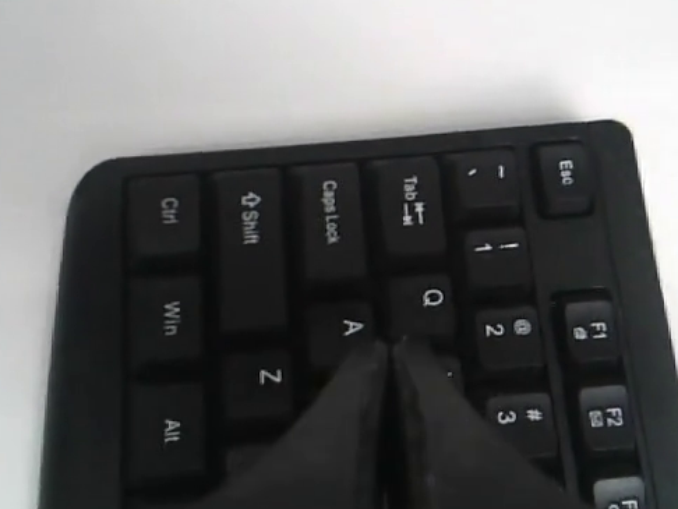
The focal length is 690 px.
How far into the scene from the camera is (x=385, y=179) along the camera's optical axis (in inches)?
6.40

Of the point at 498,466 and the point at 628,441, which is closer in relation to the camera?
the point at 498,466

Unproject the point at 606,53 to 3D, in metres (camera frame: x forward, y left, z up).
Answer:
(0.193, -0.077, 0.058)

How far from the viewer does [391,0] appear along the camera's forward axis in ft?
0.642

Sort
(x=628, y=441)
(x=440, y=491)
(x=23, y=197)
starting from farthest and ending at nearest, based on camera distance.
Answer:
(x=23, y=197) > (x=628, y=441) > (x=440, y=491)

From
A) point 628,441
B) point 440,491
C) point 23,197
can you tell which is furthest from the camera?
point 23,197

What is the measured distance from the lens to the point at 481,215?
0.160 m

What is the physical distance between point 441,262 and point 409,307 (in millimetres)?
13

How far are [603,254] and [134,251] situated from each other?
0.109 meters

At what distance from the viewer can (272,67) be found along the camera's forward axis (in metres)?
0.190

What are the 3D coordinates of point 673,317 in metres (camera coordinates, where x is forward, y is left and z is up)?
(0.176, -0.087, -0.016)

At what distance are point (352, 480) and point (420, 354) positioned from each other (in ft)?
0.127

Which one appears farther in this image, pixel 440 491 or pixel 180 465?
pixel 180 465

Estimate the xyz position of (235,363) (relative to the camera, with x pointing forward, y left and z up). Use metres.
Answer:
(0.154, 0.023, -0.024)

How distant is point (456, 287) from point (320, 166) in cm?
4.3

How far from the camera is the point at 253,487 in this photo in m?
0.072

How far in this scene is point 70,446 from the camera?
15.6 cm

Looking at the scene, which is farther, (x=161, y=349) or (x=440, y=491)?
(x=161, y=349)

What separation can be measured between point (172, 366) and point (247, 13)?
10.1cm

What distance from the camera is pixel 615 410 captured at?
14.9cm

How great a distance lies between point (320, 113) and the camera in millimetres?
188

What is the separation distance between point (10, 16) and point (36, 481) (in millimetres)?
122

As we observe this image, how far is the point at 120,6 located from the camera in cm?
19.4
